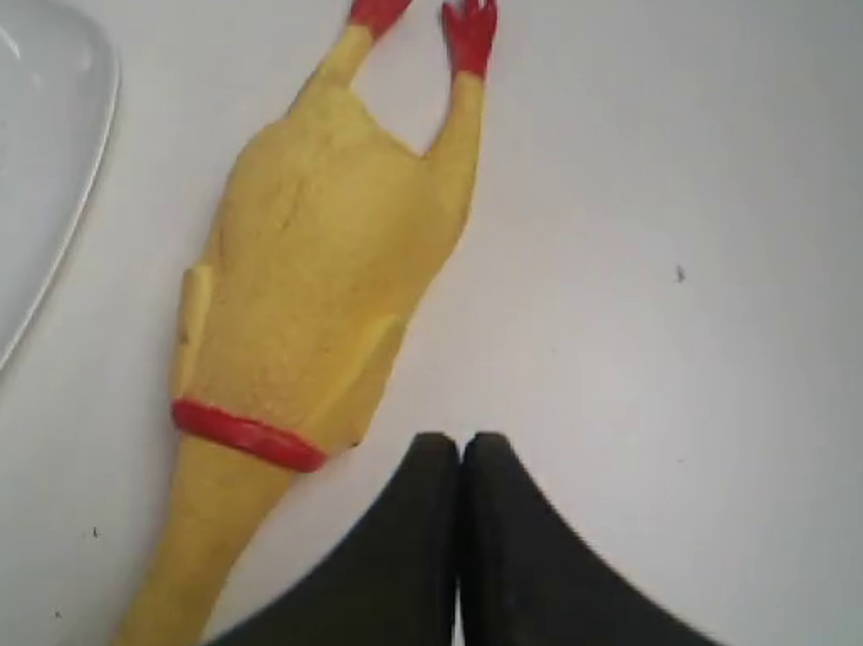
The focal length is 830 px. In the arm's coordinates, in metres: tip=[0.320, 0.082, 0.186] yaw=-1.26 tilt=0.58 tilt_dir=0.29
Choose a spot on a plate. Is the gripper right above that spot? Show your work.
Plate: pixel (17, 71)
Spot straight below the gripper: (434, 513)
Offset right in the picture: about -0.181 m
Offset up in the picture: about 0.182 m
Picture right, in the arm's axes = (cos(yaw), sin(yaw)) = (cos(-1.26), sin(-1.26)) = (0.306, -0.952)
Picture up, in the arm's axes = (-sin(yaw), cos(yaw)) = (0.952, 0.306)
Move = offset right * picture right + offset up * picture up = -0.181 * (0.306, -0.952) + 0.182 * (0.952, 0.306) = (0.118, 0.228) m
New position = tip + move = (0.320, 0.082) + (0.118, 0.228) = (0.438, 0.310) m
Length of the move = sqrt(0.118^2 + 0.228^2) = 0.257 m
Lined up (within 0.02 m)? 0.257 >= 0.02, so no
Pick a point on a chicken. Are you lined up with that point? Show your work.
Chicken: pixel (338, 222)
Spot straight below the gripper: (434, 513)
Offset right in the picture: about -0.034 m
Offset up in the picture: about 0.093 m
Picture right, in the arm's axes = (cos(yaw), sin(yaw)) = (cos(-1.26), sin(-1.26)) = (0.306, -0.952)
Picture up, in the arm's axes = (-sin(yaw), cos(yaw)) = (0.952, 0.306)
Move = offset right * picture right + offset up * picture up = -0.034 * (0.306, -0.952) + 0.093 * (0.952, 0.306) = (0.078, 0.061) m
New position = tip + move = (0.320, 0.082) + (0.078, 0.061) = (0.398, 0.143) m
Length of the move = sqrt(0.078^2 + 0.061^2) = 0.099 m
Lined up (within 0.02 m)? 0.099 >= 0.02, so no
